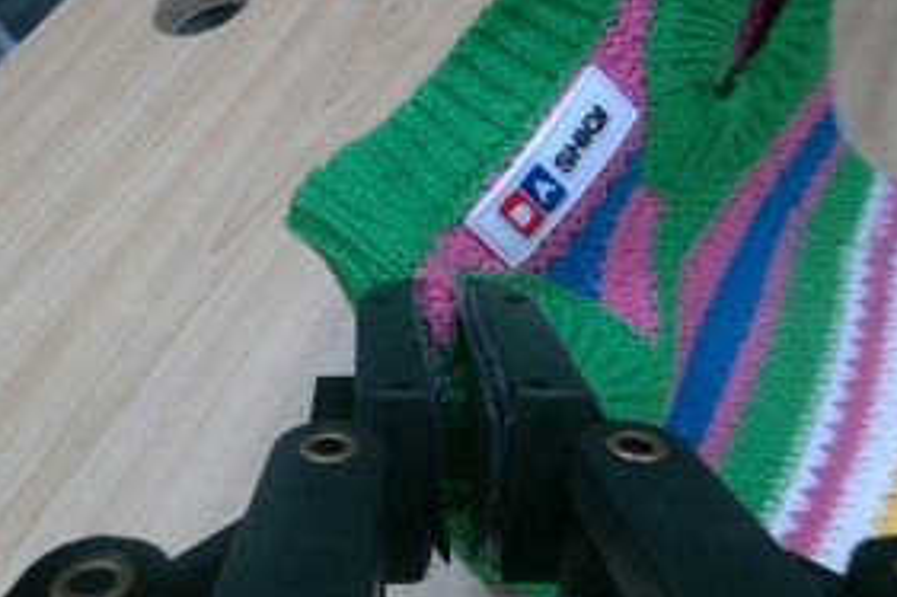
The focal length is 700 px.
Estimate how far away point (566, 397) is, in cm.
7.8
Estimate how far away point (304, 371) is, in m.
0.211
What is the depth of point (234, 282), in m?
0.235
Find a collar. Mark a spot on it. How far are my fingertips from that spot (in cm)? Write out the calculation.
Where the fingertips would meet: pixel (451, 363), depth: about 11.2 cm
Collar: pixel (442, 135), depth: about 11.6 cm
Ahead = object depth - fingertip depth = 11.6 - 11.2 = 0.4 cm
Right of the fingertips: about -0.1 cm
Down from the fingertips: about -3.8 cm
Distance = sqrt(ahead^2 + right^2 + down^2) = sqrt(0.4^2 + (-0.1)^2 + (-3.8)^2) = 3.8 cm
